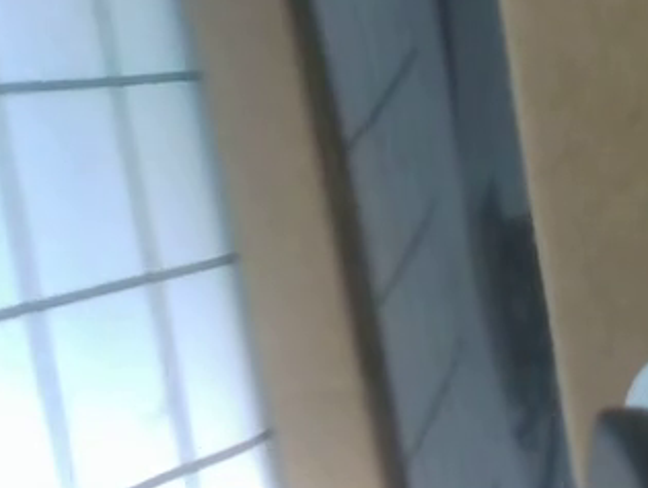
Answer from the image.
- How far is point (136,396) from where the picture was taken?
(A) 158 millimetres
(B) 295 millimetres
(C) 552 millimetres
- B
- Quick one: depth of point (114,15)?
(A) 170 millimetres
(B) 96 millimetres
(C) 303 millimetres
- C
- How far is point (387,258) from point (114,15)?
(A) 90 millimetres
(B) 410 millimetres
(C) 149 millimetres
(D) 247 millimetres
- A
- does point (260,17) exceed 100 millimetres in distance from the camera
(A) No
(B) Yes
- B
- Estimate the distance between the camera and point (387,258).
(A) 459 millimetres
(B) 700 millimetres
(C) 301 millimetres
(D) 198 millimetres
- C
- What's the camera's distance to point (182,161)?
(A) 481 millimetres
(B) 318 millimetres
- B
